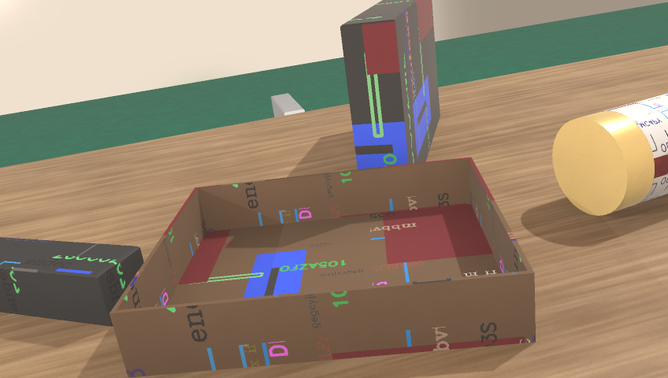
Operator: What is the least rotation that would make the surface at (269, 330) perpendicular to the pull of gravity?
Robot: Approximately 90°.
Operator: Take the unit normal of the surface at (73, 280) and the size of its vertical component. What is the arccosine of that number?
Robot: Approximately 90°.
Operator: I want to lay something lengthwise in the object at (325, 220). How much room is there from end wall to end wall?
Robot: Approximately 0.132 meters.
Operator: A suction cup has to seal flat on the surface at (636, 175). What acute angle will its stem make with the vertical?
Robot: Approximately 87°.
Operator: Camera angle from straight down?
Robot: Approximately 70°.
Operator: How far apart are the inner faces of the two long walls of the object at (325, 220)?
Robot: Approximately 0.111 meters.
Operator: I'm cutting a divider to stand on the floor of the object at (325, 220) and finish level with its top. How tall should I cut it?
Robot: Approximately 0.023 meters.
